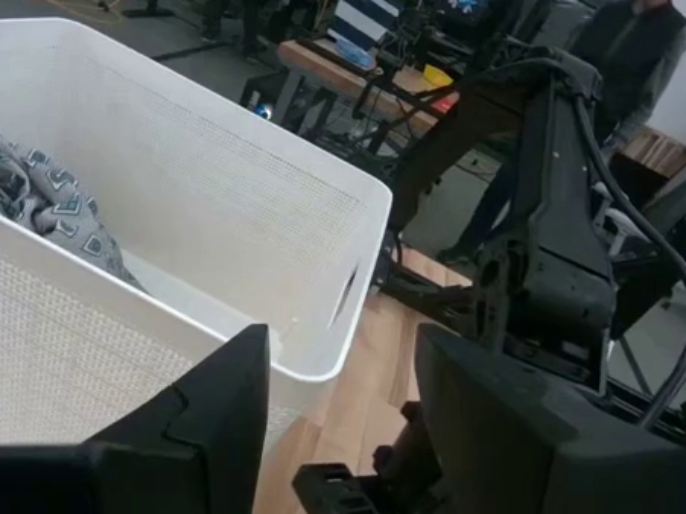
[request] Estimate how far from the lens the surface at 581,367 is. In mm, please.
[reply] Approximately 291 millimetres
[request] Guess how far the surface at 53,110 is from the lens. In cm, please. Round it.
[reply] Approximately 49 centimetres
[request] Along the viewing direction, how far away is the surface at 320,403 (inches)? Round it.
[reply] Approximately 21 inches
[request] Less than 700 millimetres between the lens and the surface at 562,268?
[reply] Yes
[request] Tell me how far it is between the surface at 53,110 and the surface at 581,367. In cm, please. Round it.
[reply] Approximately 53 centimetres
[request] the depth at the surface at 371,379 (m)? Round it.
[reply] Approximately 0.59 metres
